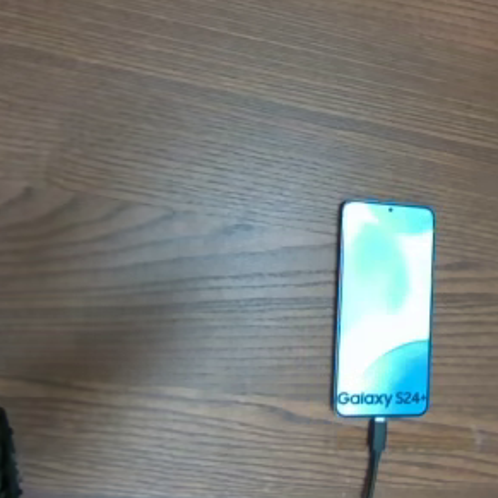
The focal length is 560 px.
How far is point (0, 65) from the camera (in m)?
0.359
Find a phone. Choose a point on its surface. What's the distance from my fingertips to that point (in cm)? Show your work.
Where the fingertips would meet: pixel (277, 437), depth ≈ 9.5 cm
Phone: pixel (385, 308), depth ≈ 41.2 cm
Ahead = object depth - fingertip depth = 41.2 - 9.5 = 31.7 cm
Right of the fingertips ≈ 7.7 cm
Down from the fingertips ≈ 1.6 cm
Total distance = √(ahead² + right² + down²) = √(31.7² + 7.7² + 1.6²) = 32.7 cm
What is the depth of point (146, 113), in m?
0.382
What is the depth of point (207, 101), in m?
0.394
